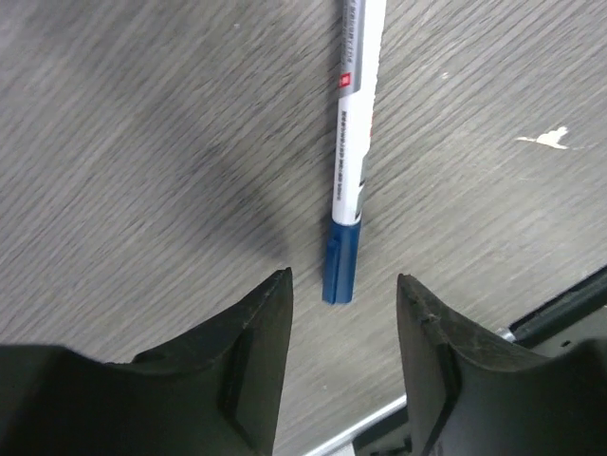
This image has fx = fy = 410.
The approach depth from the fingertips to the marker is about 1 in.
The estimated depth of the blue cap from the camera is 6 in.
